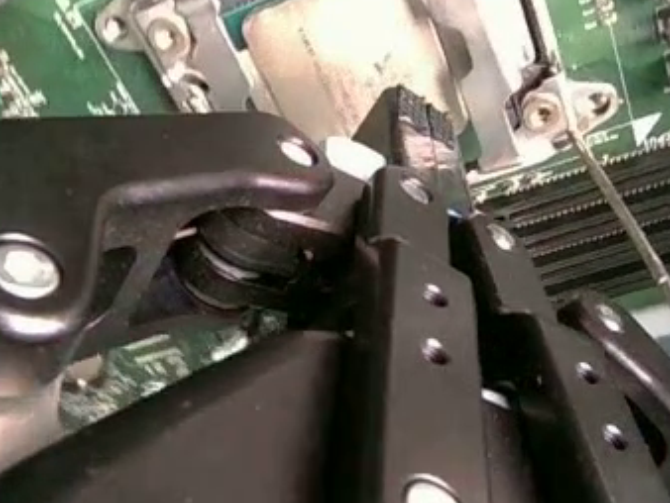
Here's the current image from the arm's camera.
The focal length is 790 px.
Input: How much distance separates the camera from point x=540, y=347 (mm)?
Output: 101 mm.
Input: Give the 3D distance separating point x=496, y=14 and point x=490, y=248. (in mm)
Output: 56 mm.
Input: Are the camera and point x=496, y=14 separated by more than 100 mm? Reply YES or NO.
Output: YES.
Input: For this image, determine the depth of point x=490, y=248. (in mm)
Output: 125 mm.
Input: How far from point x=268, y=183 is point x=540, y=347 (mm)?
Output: 42 mm.
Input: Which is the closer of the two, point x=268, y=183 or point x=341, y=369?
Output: Point x=341, y=369.
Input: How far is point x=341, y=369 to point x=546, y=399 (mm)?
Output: 26 mm.
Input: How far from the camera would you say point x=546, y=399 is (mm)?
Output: 94 mm.
